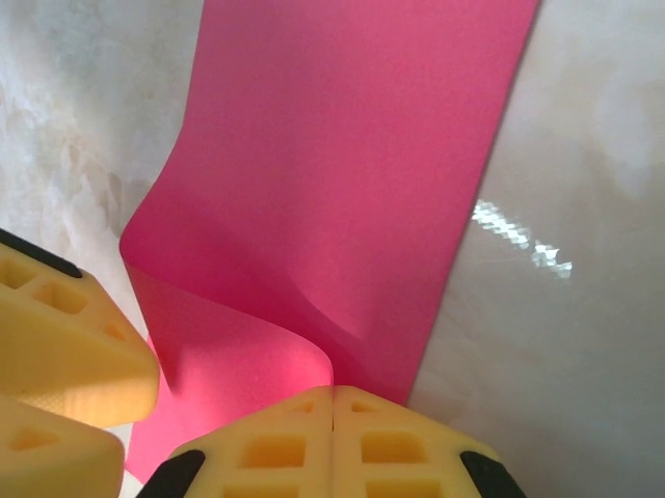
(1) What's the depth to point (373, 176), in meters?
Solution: 0.092 meters
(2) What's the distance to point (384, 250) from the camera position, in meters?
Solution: 0.091 meters
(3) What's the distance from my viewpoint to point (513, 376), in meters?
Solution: 0.077 meters
